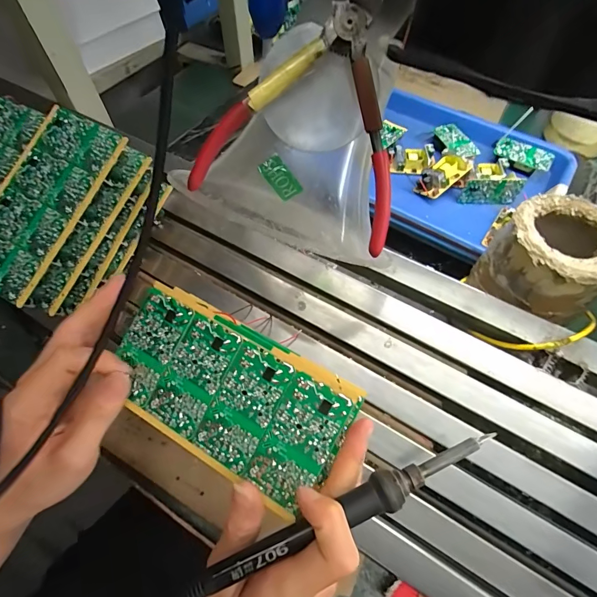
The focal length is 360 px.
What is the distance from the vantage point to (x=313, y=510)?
19.3cm

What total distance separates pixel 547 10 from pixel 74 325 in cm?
30.5

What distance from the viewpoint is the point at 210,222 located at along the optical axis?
388 mm

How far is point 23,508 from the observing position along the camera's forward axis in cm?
23.8

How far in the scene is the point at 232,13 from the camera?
0.81 metres

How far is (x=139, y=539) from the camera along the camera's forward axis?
456mm

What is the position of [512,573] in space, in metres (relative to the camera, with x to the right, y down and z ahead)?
(0.165, 0.212, 0.280)

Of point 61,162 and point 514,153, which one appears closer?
point 61,162

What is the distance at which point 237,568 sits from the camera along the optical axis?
0.19 metres

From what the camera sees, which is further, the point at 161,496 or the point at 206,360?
the point at 161,496

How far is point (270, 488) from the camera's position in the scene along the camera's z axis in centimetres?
22.1

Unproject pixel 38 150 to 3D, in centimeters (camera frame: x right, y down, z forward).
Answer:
(-22.3, -12.8, 31.3)

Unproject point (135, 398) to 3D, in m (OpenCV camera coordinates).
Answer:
(-0.112, 0.069, 0.250)

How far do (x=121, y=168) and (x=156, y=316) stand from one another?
16.0 cm

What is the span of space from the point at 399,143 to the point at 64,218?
444 mm

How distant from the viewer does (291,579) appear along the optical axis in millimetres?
191

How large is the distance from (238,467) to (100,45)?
0.86 meters

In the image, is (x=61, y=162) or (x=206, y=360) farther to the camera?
(x=61, y=162)

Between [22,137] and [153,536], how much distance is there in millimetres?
469

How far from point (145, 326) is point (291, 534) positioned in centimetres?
16.2

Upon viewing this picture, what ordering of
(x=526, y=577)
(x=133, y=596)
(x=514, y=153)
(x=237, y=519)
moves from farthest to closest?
(x=514, y=153) → (x=133, y=596) → (x=526, y=577) → (x=237, y=519)

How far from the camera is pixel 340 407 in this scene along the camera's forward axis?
0.22 meters

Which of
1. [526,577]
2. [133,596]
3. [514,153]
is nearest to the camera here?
[526,577]
